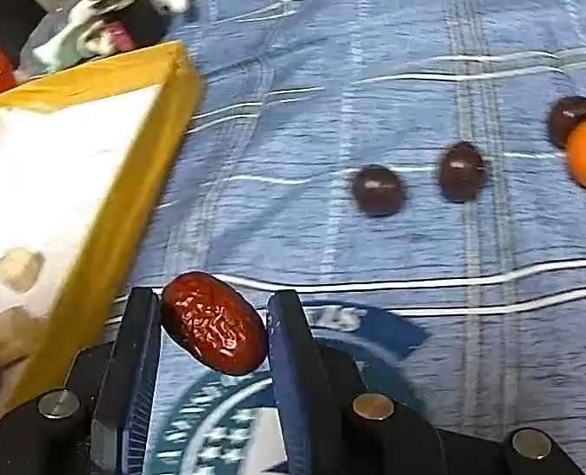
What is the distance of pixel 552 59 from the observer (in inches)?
11.12

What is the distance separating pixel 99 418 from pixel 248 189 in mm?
226

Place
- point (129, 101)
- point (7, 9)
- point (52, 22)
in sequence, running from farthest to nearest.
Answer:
point (7, 9) > point (52, 22) > point (129, 101)

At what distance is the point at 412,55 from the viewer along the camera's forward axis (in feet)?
1.074

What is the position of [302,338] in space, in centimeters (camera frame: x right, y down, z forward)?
(0.2, 2.0, 10.3)

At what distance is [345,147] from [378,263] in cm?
8.3

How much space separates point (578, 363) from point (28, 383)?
23.1 centimetres

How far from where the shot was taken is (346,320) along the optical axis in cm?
23.0

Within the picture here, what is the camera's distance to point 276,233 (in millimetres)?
272

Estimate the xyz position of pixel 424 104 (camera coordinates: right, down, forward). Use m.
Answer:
(0.079, -0.075, 0.297)

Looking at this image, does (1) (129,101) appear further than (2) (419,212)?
Yes

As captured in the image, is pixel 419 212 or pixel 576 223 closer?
pixel 576 223

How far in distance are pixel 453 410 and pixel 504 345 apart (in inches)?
1.28

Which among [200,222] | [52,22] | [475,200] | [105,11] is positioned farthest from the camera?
[52,22]

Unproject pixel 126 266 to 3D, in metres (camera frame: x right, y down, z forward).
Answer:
(-0.093, 0.018, 0.290)

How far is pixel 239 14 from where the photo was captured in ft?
1.478

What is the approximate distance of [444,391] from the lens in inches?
7.67

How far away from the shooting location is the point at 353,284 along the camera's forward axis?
241 millimetres

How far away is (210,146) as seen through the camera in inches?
13.37

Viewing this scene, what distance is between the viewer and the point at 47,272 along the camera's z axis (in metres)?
0.315

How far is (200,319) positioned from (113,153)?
0.961 ft

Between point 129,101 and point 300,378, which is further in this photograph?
point 129,101

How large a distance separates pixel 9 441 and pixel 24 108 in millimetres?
463
